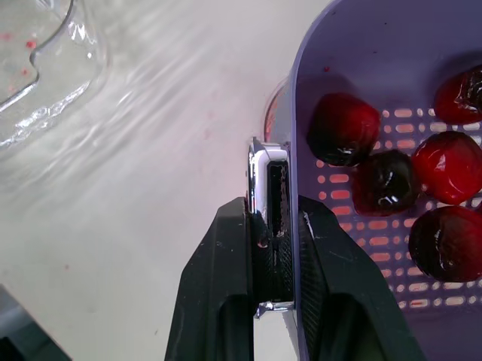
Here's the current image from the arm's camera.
How far should the jaws open to grab the red cherry near (343,131)?
Options: 2.7 cm | 1.3 cm
2.7 cm
